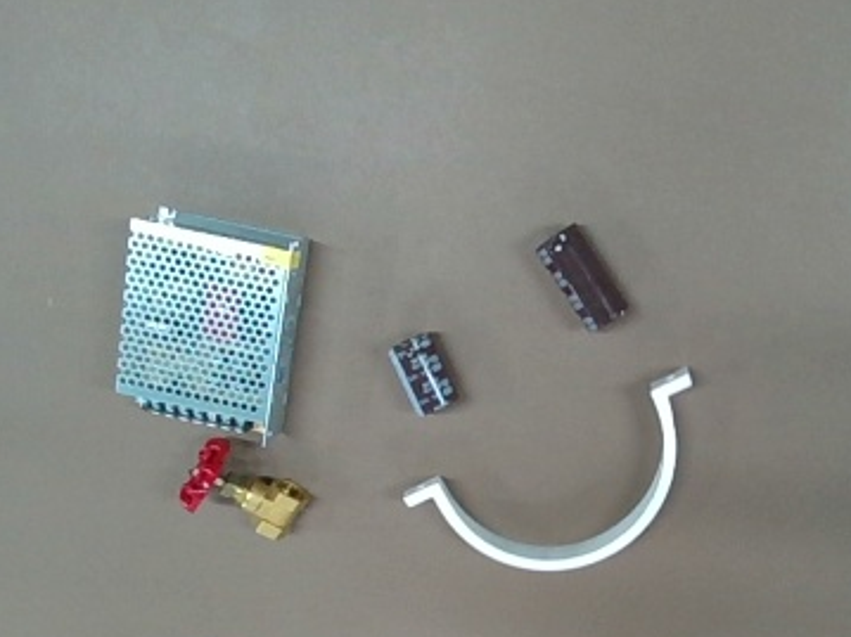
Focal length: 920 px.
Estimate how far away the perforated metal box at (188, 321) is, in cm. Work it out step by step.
Real size: about 10.6 cm
Endpoints: (122, 311), (294, 337)
Size in pixels = sqrt((294 - 122)^2 + (337 - 311)^2) = 174 px
Depth = focal length * real size / size in pixels = 920 * 10.6 / 174 = 56.0 cm
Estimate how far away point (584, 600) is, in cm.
63.2
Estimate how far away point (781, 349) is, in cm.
58.0
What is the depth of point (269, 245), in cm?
54.7
